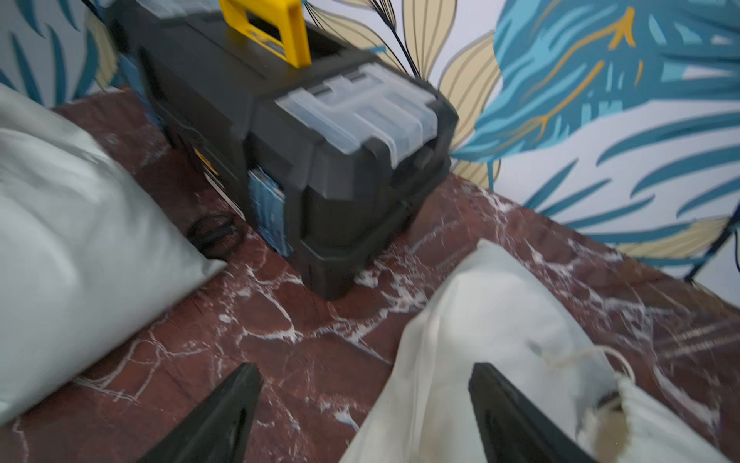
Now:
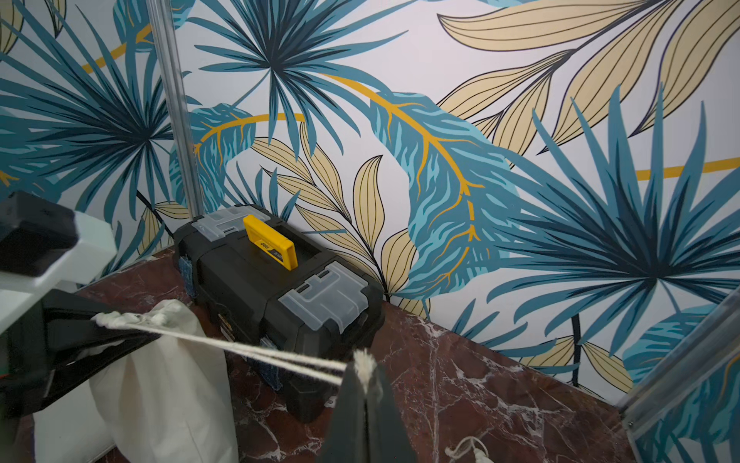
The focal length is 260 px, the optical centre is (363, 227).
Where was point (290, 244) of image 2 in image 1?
[294, 2]
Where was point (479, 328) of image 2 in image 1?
[567, 204]
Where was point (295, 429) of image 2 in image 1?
[315, 306]
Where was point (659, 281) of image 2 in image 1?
out of view
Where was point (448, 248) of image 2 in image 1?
[560, 68]
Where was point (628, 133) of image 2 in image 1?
out of view
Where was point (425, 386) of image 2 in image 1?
hidden
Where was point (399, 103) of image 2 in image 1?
out of view
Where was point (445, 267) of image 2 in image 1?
[544, 106]
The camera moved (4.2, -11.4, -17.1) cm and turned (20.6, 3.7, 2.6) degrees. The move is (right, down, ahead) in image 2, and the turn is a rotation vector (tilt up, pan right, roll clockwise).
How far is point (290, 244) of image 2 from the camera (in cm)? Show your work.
In image 1: (294, 2)
Lens distortion: small, but non-square pixels can throw off triangulation
Estimated depth ≈ 43.3 cm
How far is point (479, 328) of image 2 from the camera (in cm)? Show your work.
In image 1: (567, 204)
Lens distortion: small
Corrected for the turn = (567, 204) rotated by (-20.6, -3.7, -2.6) degrees = (547, 289)
Disparity in x = 547 - 479 = 68 px
Pixels from centre = 547 - 363 = 184 px
Depth = (focal length * move right - pixels from centre * move ahead) / disparity = (260 * 4.2 - 184 * (-17.1)) / 68 = (1092 - (-3146.4)) / 68 = 4238.4 / 68 = 62.3 cm
